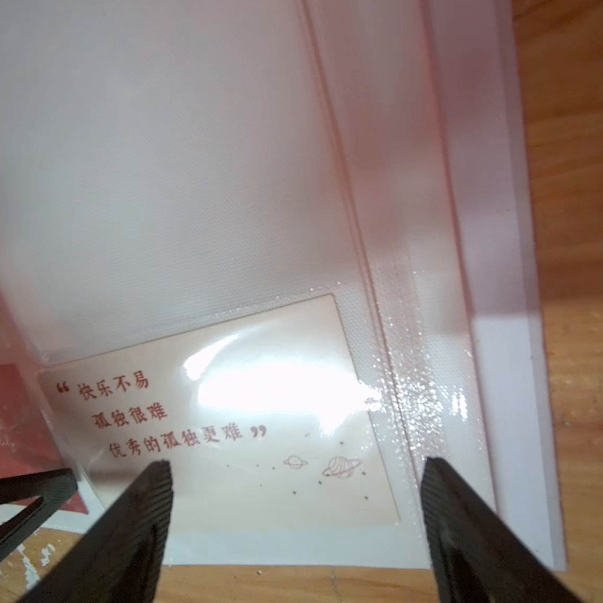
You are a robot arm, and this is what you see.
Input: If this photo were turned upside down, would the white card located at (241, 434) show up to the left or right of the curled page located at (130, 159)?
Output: left
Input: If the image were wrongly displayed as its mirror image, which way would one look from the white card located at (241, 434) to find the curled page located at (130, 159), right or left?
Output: right
